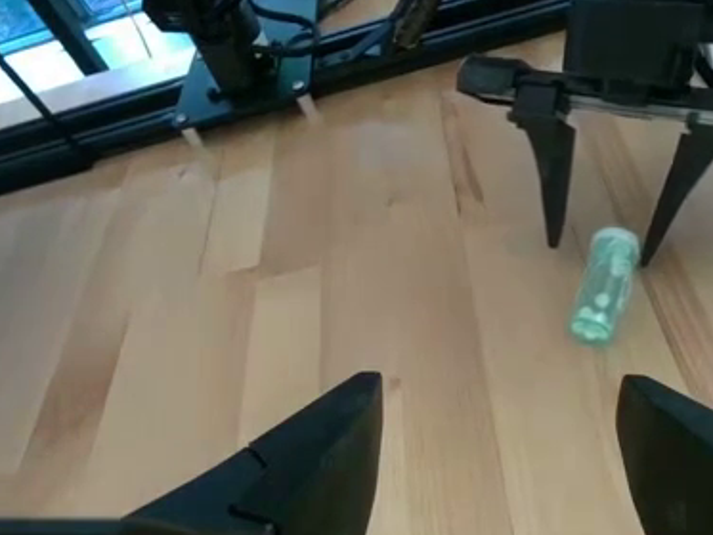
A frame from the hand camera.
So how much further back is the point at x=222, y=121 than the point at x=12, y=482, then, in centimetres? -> 18 cm
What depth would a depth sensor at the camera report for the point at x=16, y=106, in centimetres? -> 71 cm
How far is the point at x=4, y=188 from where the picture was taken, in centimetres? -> 63 cm
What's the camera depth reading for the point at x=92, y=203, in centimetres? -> 57 cm
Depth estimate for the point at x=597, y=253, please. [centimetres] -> 32 cm
